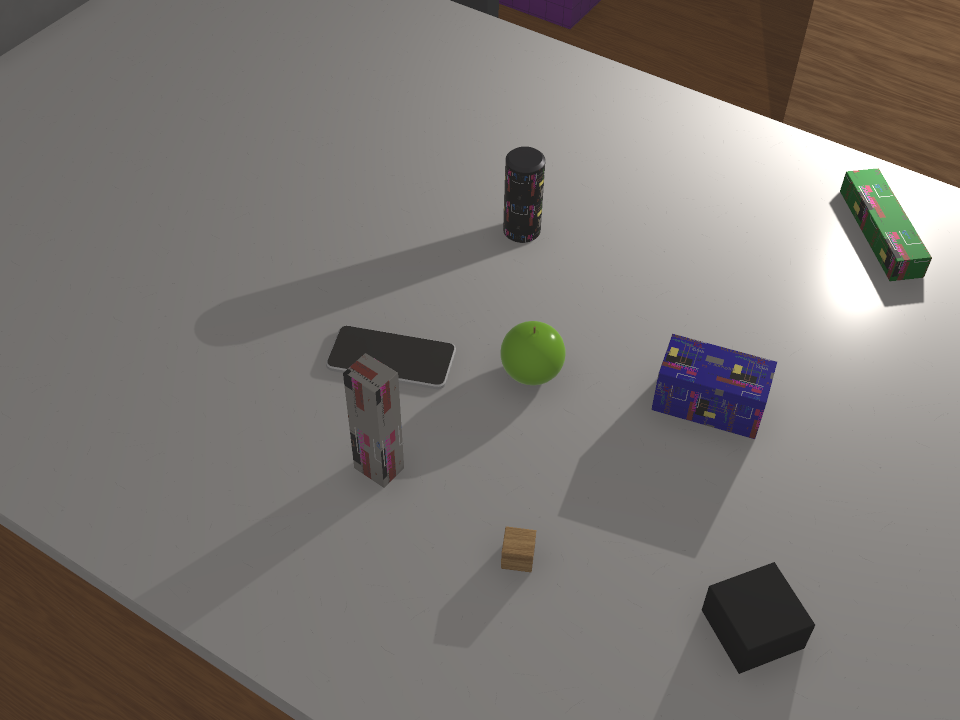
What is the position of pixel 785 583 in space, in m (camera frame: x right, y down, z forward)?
(0.319, 0.234, 1.218)

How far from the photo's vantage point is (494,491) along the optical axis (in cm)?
135.4

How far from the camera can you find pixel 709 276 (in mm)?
1590

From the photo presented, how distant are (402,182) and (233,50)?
0.442 m

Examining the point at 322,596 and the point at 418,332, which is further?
the point at 418,332

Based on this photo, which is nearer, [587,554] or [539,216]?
[587,554]

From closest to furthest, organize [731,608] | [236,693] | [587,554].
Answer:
[731,608]
[587,554]
[236,693]

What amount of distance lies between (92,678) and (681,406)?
130.6cm

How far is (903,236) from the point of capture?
62.62 inches

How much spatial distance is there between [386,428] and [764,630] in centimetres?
45.1

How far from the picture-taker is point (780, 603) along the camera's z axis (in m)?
1.202

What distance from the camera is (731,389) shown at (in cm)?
136.7

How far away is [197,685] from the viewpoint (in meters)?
2.125

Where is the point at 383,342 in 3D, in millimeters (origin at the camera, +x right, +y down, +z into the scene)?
(-124, -22, 1493)

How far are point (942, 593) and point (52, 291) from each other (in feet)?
3.827

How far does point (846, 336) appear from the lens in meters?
1.520

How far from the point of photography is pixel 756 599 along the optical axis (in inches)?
47.44

